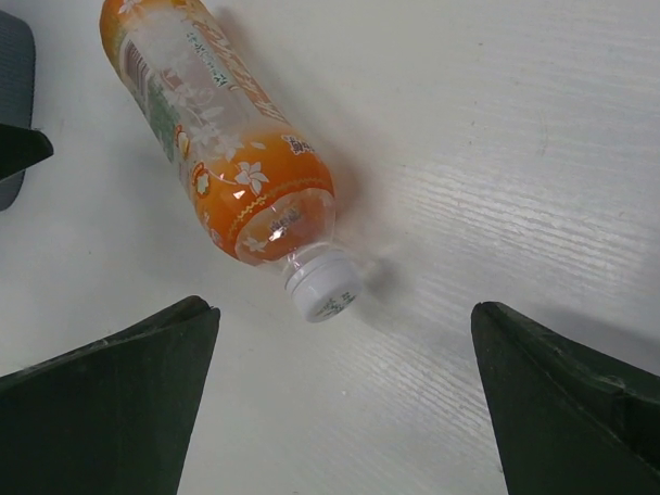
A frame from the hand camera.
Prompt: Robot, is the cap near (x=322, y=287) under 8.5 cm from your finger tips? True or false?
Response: True.

